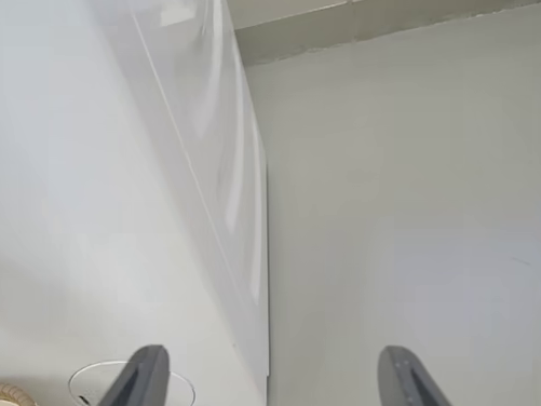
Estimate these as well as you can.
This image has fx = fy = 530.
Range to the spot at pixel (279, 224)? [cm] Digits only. 67.1
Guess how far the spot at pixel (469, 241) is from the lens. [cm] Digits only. 58.6
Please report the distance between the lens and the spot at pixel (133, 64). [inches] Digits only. 10.9
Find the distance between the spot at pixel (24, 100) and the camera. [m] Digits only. 0.257
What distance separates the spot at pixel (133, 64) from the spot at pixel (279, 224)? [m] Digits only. 0.414
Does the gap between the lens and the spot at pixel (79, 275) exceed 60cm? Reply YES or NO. NO
